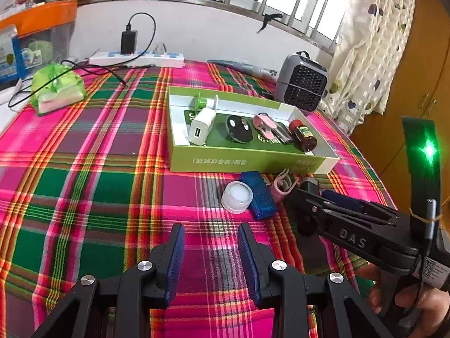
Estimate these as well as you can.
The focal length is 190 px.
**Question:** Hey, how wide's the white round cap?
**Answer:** 1 inch

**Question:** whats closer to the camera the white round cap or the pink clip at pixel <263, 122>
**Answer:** the white round cap

